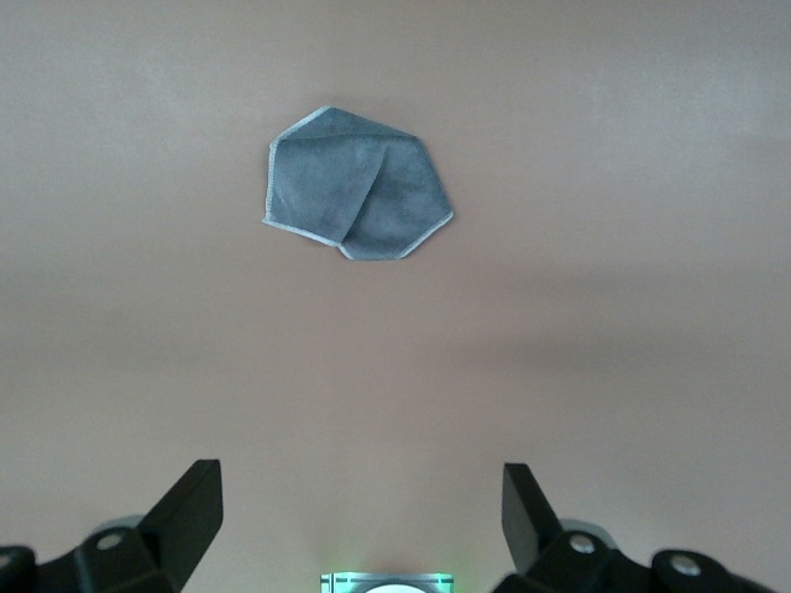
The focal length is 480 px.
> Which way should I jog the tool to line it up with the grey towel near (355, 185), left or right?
Left
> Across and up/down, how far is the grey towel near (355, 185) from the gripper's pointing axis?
Left: 3.4 cm and up: 14.2 cm
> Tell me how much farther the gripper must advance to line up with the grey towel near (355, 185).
~39.4 cm
